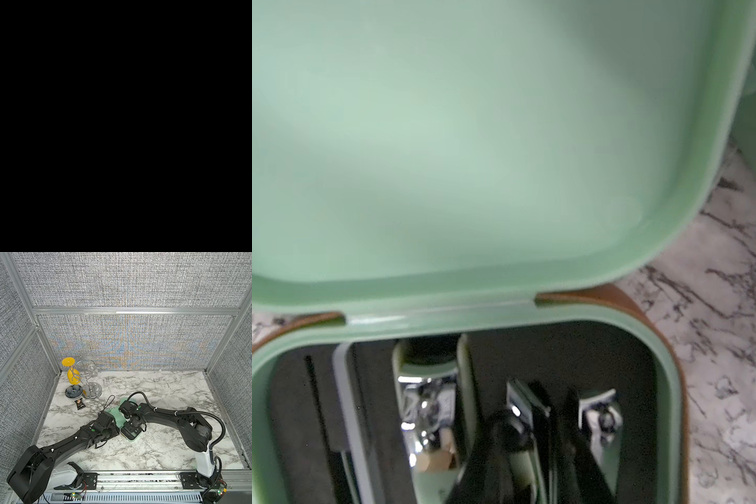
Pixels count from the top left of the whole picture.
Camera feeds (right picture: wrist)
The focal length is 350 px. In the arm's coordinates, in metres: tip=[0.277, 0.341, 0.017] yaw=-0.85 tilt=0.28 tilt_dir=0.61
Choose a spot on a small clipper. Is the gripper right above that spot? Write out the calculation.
Small clipper: pixel (602, 427)
Spot straight below the gripper: (533, 424)
Error right in the picture ~ 0.017 m
Error up in the picture ~ 0.006 m
Picture right, in the arm's axes = (cos(yaw), sin(yaw)) = (cos(-0.85), sin(-0.85)) = (0.660, -0.751)
Picture up, in the arm's axes = (-sin(yaw), cos(yaw)) = (0.751, 0.660)
Move = error right * picture right + error up * picture up = 0.017 * (0.660, -0.751) + 0.006 * (0.751, 0.660) = (0.016, -0.009) m
Goal = tip + move = (0.277, 0.341) + (0.016, -0.009) = (0.293, 0.332) m
Distance to move = sqrt(0.016**2 + (-0.009)**2) = 0.018 m
Lined up (within 0.02 m)? 0.018 < 0.02, so yes
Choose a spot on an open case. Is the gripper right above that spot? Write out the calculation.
Open case: pixel (255, 427)
Spot straight below the gripper: (533, 424)
Error right in the picture ~ -0.067 m
Error up in the picture ~ 0.012 m
Picture right, in the arm's axes = (cos(yaw), sin(yaw)) = (cos(-0.85), sin(-0.85)) = (0.660, -0.751)
Picture up, in the arm's axes = (-sin(yaw), cos(yaw)) = (0.751, 0.660)
Move = error right * picture right + error up * picture up = -0.067 * (0.660, -0.751) + 0.012 * (0.751, 0.660) = (-0.035, 0.058) m
Goal = tip + move = (0.277, 0.341) + (-0.035, 0.058) = (0.242, 0.399) m
Distance to move = sqrt((-0.035)**2 + 0.058**2) = 0.068 m
Lined up (within 0.02 m)? 0.068 >= 0.02, so no
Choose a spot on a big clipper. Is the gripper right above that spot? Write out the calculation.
Big clipper: pixel (429, 427)
Spot straight below the gripper: (533, 424)
Error right in the picture ~ -0.025 m
Error up in the picture ~ 0.010 m
Picture right, in the arm's axes = (cos(yaw), sin(yaw)) = (cos(-0.85), sin(-0.85)) = (0.660, -0.751)
Picture up, in the arm's axes = (-sin(yaw), cos(yaw)) = (0.751, 0.660)
Move = error right * picture right + error up * picture up = -0.025 * (0.660, -0.751) + 0.010 * (0.751, 0.660) = (-0.009, 0.025) m
Goal = tip + move = (0.277, 0.341) + (-0.009, 0.025) = (0.268, 0.366) m
Distance to move = sqrt((-0.009)**2 + 0.025**2) = 0.027 m
Lined up (within 0.02 m)? 0.027 >= 0.02, so no
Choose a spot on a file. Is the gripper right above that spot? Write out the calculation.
File: pixel (354, 427)
Spot straight below the gripper: (533, 424)
Error right in the picture ~ -0.045 m
Error up in the picture ~ 0.009 m
Picture right, in the arm's axes = (cos(yaw), sin(yaw)) = (cos(-0.85), sin(-0.85)) = (0.660, -0.751)
Picture up, in the arm's axes = (-sin(yaw), cos(yaw)) = (0.751, 0.660)
Move = error right * picture right + error up * picture up = -0.045 * (0.660, -0.751) + 0.009 * (0.751, 0.660) = (-0.023, 0.040) m
Goal = tip + move = (0.277, 0.341) + (-0.023, 0.040) = (0.254, 0.381) m
Distance to move = sqrt((-0.023)**2 + 0.040**2) = 0.046 m
Lined up (within 0.02 m)? 0.046 >= 0.02, so no
